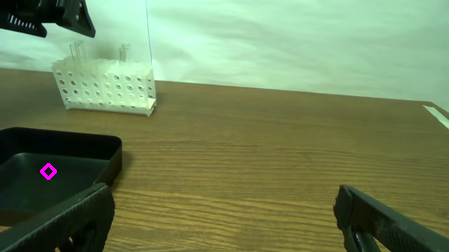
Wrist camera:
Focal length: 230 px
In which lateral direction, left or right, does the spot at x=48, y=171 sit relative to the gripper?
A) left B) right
A)
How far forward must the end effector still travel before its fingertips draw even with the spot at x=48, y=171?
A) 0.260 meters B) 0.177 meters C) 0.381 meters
B)
